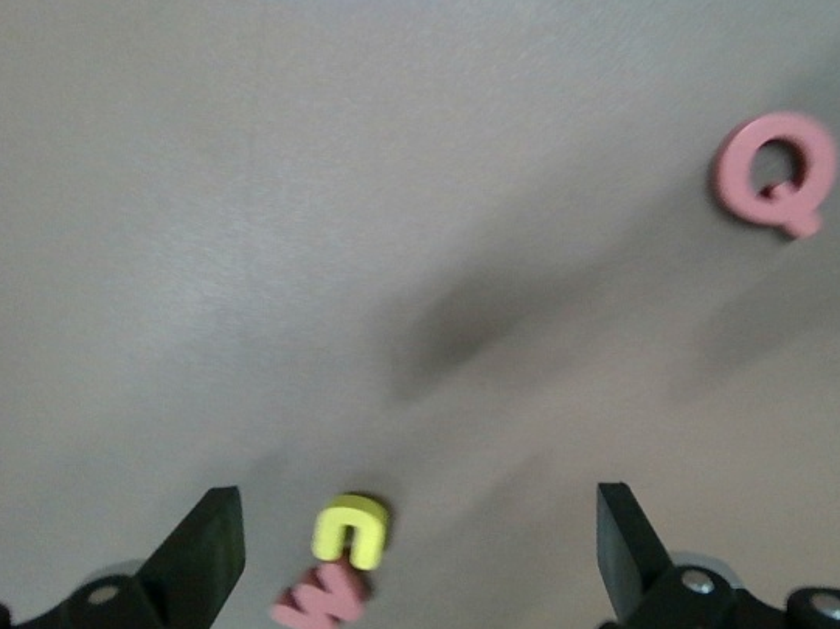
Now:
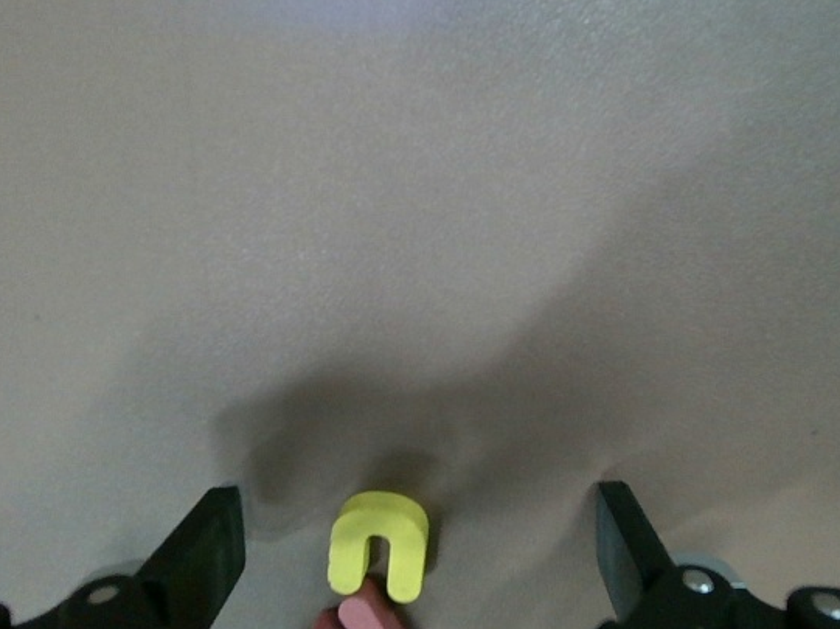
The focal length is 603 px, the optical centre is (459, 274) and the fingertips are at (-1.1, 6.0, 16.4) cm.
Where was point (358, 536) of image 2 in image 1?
[335, 524]
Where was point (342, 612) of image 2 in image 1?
[320, 572]
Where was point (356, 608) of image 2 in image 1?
[330, 570]
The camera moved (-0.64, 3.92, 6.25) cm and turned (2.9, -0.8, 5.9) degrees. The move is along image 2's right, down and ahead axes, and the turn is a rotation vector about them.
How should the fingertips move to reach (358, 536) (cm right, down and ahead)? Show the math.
In image 1: (335, 524)
Lens distortion: small
Corrected for the turn = (335, 524) rotated by (-2.9, 0.8, -5.9) degrees = (369, 571)
Parallax in y = 571 − 536 = 35 px
Pixels from centre = 571 − 274 = 297 px
Depth = (focal length × move down − pixels from centre × move ahead) ÷ parallax = (603 × 3.92 − 297 × 6.25) ÷ 35 = (2363.76 − 1856.25) ÷ 35 = 507.51 ÷ 35 = 14.5 cm
Right of the camera = (x − centre x) × depth ÷ focal length = (358 − 459) × 14.5 ÷ 603 = -2.4 cm
Down from the camera = (y − centre y) × depth ÷ focal length = (536 − 274) × 14.5 ÷ 603 = 6.3 cm
Offset = (right, down, depth) − fingertips = (-2.4, 6.3, 14.5) − (-1.1, 6.0, 16.4) = (-1.3, 0.3, -1.9) cm
Between the fingers? yes
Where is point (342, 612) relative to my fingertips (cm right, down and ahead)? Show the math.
In image 1: (320, 572)
Lens distortion: small
Corrected for the turn = (320, 572) rotated by (-2.9, 0.8, -5.9) degrees = (359, 623)
Parallax in x = 359 − 342 = 17 px
Pixels from centre = 359 − 459 = -100 px
Depth = (focal length × move right − pixels from centre × move ahead) ÷ parallax = (603 × (-0.64) − (-100) × 6.25) ÷ 17 = (-385.92 − (-625)) ÷ 17 = 239.08 ÷ 17 = 14.1 cm
Right of the camera = (x − centre x) × depth ÷ focal length = (342 − 459) × 14.1 ÷ 603 = -2.7 cm
Down from the camera = (y − centre y) × depth ÷ focal length = (612 − 274) × 14.1 ÷ 603 = 7.9 cm
Offset = (right, down, depth) − fingertips = (-2.7, 7.9, 14.1) − (-1.1, 6.0, 16.4) = (-1.6, 1.9, -2.3) cm
Between the fingers? maybe
